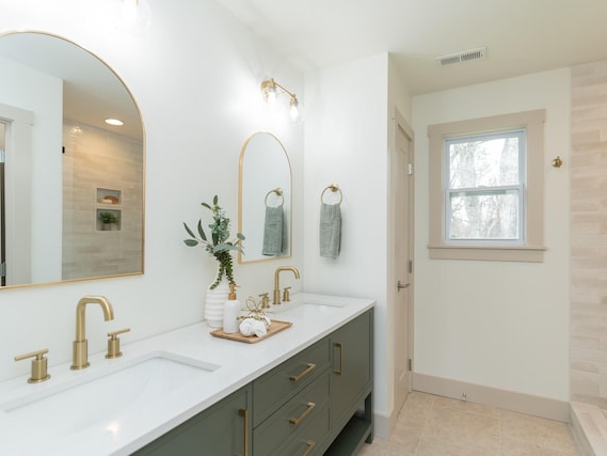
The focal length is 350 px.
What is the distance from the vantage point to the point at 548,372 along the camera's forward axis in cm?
250

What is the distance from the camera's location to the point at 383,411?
2275 mm

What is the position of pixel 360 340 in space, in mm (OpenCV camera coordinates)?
(332, 654, 2017)

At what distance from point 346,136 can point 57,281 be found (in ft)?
6.07

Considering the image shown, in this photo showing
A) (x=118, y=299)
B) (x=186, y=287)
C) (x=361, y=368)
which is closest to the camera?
(x=118, y=299)

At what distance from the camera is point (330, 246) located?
234 centimetres

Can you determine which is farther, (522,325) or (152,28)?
(522,325)

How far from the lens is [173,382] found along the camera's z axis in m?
1.19

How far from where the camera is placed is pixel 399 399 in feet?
8.45

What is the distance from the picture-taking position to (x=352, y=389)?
1.91 meters

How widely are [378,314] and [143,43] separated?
1940mm

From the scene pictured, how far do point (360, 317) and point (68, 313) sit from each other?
1414 millimetres

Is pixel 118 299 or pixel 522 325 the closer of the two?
pixel 118 299

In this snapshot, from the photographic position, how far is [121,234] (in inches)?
53.9

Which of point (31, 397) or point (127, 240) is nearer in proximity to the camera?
point (31, 397)

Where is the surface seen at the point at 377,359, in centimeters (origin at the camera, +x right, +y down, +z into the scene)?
(49, 87, 228)

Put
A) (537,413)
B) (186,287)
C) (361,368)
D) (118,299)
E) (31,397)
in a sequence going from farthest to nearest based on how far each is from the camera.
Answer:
(537,413) → (361,368) → (186,287) → (118,299) → (31,397)

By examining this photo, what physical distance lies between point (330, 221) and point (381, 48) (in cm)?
117

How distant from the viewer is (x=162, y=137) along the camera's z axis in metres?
1.52

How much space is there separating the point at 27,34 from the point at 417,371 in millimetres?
3169

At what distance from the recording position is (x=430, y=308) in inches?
115

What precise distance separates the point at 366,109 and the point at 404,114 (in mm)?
580

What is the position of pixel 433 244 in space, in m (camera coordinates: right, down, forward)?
(1.10, 0.13, 2.88)
